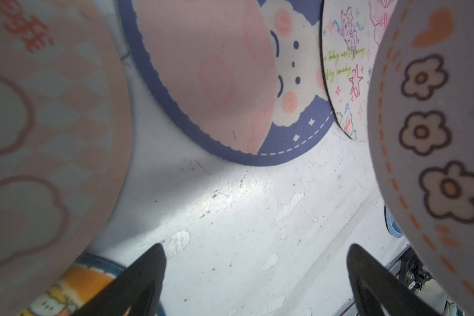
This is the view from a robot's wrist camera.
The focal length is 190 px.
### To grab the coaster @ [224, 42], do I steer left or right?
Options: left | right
left

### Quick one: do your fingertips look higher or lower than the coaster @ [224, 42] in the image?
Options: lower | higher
lower

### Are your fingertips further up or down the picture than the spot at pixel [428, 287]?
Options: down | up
up

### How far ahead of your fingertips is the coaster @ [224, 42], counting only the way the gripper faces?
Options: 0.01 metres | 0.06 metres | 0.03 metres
0.06 metres

